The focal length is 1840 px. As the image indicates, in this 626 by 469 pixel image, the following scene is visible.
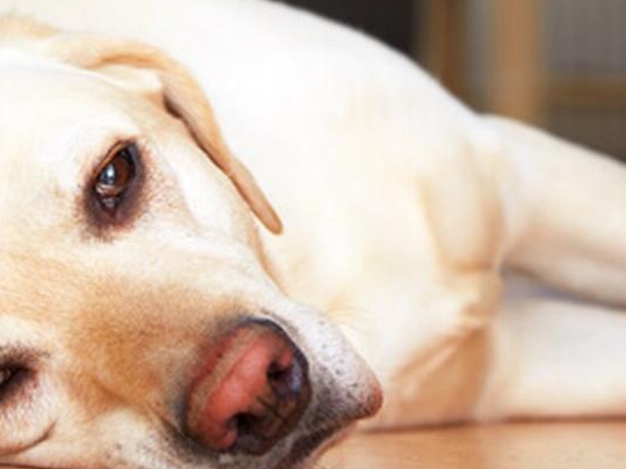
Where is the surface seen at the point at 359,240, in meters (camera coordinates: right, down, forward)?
(0.05, 0.01, 1.93)

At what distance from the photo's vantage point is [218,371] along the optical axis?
1.46m

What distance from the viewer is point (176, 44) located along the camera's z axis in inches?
78.9

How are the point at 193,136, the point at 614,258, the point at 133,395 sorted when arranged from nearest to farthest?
the point at 133,395, the point at 193,136, the point at 614,258

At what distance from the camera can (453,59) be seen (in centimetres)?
760

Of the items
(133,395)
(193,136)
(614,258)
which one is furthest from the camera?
(614,258)

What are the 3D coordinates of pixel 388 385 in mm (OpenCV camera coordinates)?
(79, 158, 1934)

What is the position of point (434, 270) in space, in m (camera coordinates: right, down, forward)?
(0.13, 0.04, 1.97)

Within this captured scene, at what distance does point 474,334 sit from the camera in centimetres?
201

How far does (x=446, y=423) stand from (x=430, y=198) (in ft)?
0.86

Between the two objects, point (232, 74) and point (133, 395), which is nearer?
point (133, 395)

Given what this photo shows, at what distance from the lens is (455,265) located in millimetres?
2002

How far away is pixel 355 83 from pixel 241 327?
572 mm

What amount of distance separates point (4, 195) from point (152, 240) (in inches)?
5.3

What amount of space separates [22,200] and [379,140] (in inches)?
19.8

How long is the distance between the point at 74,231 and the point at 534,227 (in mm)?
752

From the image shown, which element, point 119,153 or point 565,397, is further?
point 565,397

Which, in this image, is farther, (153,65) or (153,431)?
(153,65)

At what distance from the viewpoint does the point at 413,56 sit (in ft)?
16.5

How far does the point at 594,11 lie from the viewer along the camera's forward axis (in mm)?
8010

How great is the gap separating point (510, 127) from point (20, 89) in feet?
2.35

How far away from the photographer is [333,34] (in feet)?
6.79

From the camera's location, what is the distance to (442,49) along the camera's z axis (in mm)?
7567
